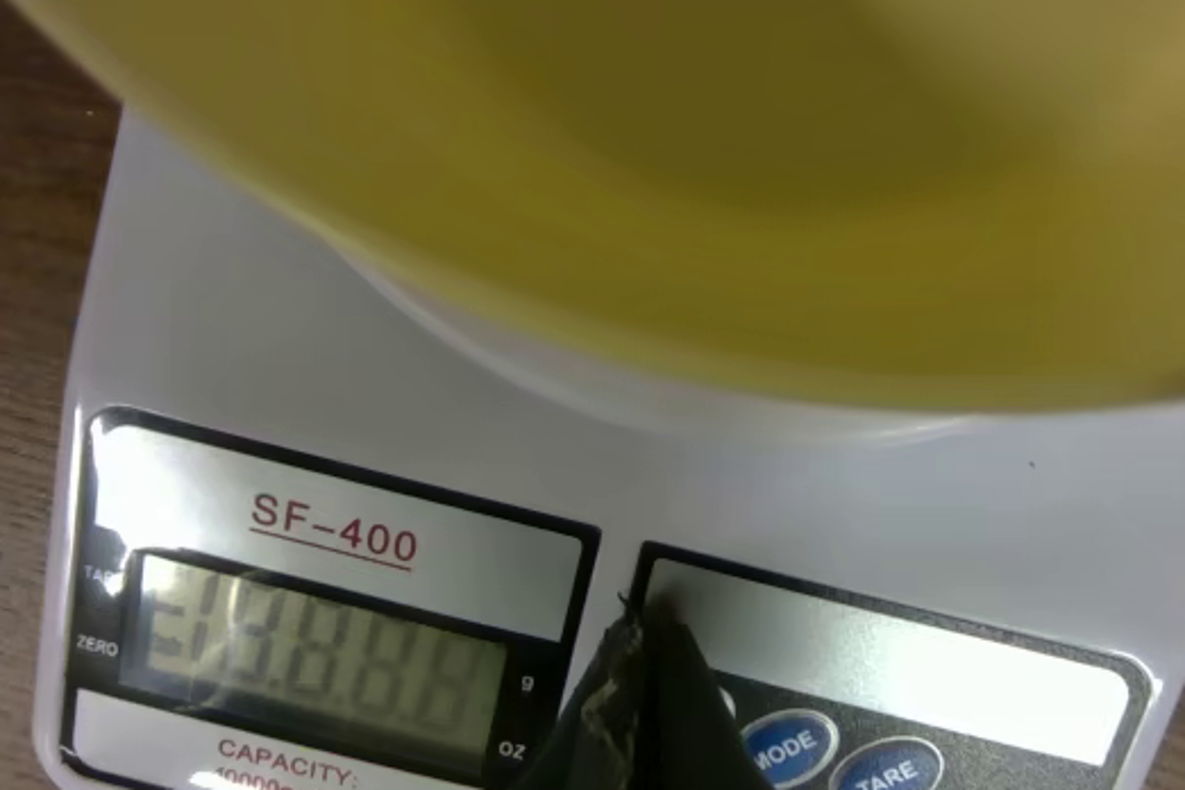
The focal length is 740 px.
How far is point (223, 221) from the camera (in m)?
0.09
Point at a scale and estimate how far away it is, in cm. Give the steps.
Location: (357, 532)
Edge pixels: (62, 448), (1167, 715)
Size in the image = sqrt((1167 - 62)**2 + (715 - 448)**2) = 1137 px
True size ~ 15.1 cm
Distance = focal length * true size / size in the image = 740 * 15.1 / 1137 = 9.8 cm
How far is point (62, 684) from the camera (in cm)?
10.3
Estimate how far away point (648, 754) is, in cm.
6.3
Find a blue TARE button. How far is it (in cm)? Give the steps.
Location: (906, 759)
Edge pixels: (836, 771), (940, 771)
Size in the image = 940 - 836 = 104 px
True size ~ 1.4 cm
Distance = focal length * true size / size in the image = 740 * 1.4 / 104 = 10.0 cm
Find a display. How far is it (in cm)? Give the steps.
Location: (287, 657)
Edge pixels: (136, 621), (494, 705)
Size in the image = sqrt((494 - 136)**2 + (705 - 621)**2) = 368 px
True size ~ 5.1 cm
Distance = focal length * true size / size in the image = 740 * 5.1 / 368 = 10.3 cm
